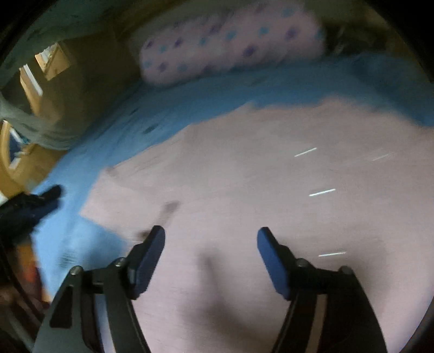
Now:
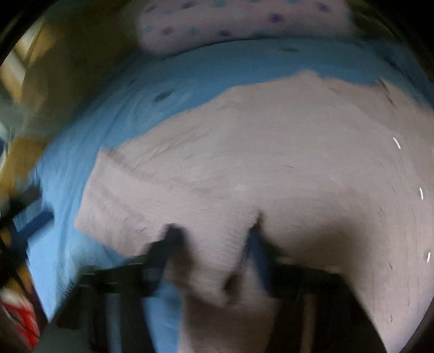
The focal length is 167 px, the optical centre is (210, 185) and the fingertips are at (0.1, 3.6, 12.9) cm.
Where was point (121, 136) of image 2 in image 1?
[118, 158]
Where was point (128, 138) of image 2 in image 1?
[123, 160]
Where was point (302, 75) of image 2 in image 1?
[238, 110]
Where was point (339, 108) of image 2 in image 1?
[253, 134]
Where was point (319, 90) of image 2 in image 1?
[243, 121]
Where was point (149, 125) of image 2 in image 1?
[136, 151]
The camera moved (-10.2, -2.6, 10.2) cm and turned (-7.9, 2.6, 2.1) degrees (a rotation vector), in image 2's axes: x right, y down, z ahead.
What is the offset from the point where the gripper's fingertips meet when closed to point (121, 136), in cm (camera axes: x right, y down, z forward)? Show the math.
In image 1: (118, 158)
Lens distortion: too large to triangulate
Estimated depth: about 27.9 cm
Right of the camera: about -17.1 cm
Down from the camera: about -9.6 cm
From the fingertips = (right, down, depth) - fingertips = (-17.1, -9.6, 27.9) - (0.1, 3.6, 12.9) = (-17.2, -13.2, 15.0) cm
Between the fingers? no
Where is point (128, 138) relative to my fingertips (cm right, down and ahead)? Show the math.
In image 1: (123, 160)
Lens distortion: too large to triangulate
Estimated depth: about 26.1 cm
Right of the camera: about -14.4 cm
Down from the camera: about -8.4 cm
From the fingertips = (right, down, depth) - fingertips = (-14.4, -8.4, 26.1) - (0.1, 3.6, 12.9) = (-14.5, -12.0, 13.2) cm
Between the fingers? no
